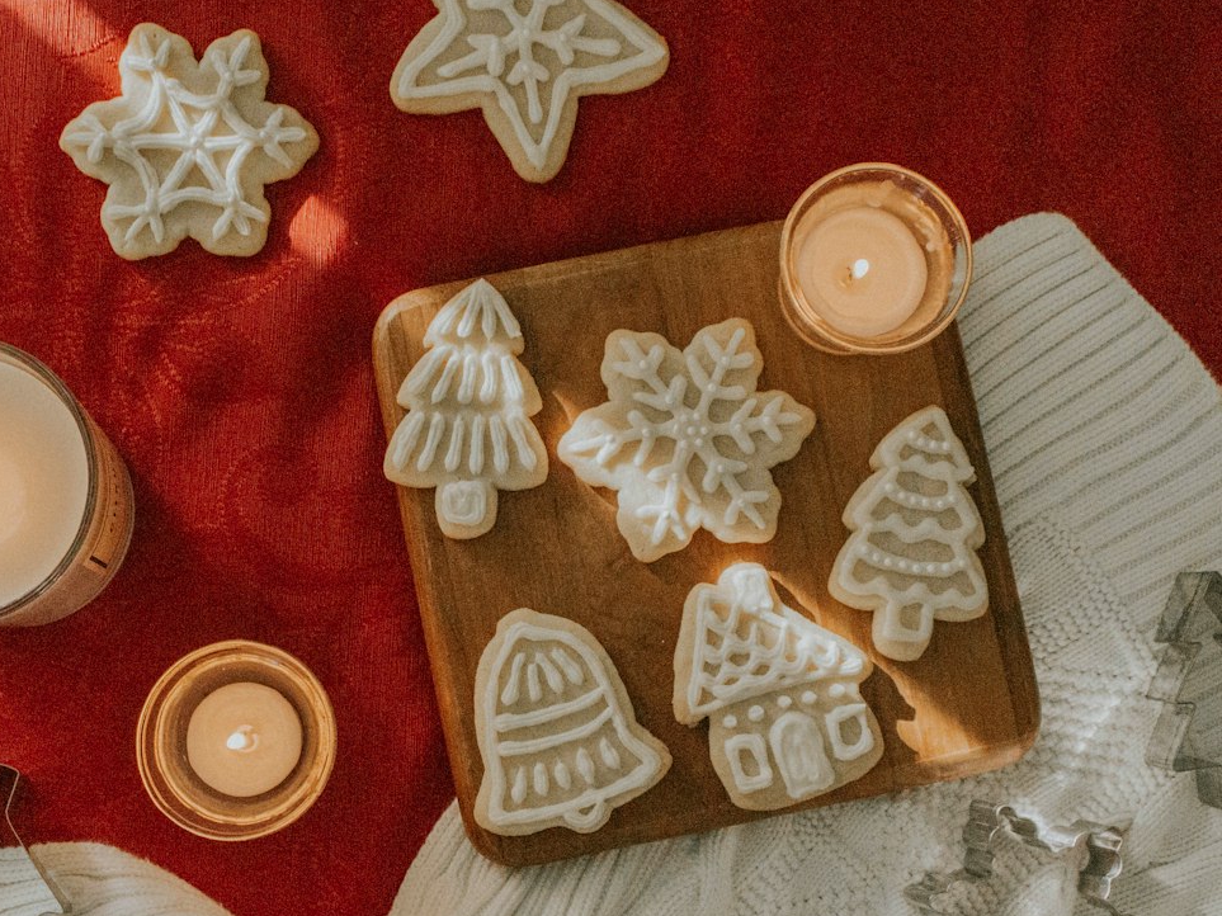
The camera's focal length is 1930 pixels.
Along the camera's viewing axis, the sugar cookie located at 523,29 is 64 cm out.
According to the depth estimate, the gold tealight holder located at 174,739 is 63 cm from the camera.
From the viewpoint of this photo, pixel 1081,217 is 66 cm away.
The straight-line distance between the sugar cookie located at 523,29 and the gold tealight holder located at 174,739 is 26 cm.
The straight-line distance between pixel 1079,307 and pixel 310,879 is 32 cm.
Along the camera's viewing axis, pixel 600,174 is 65 cm out.
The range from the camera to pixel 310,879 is 63 cm.
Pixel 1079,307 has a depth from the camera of 65 cm.
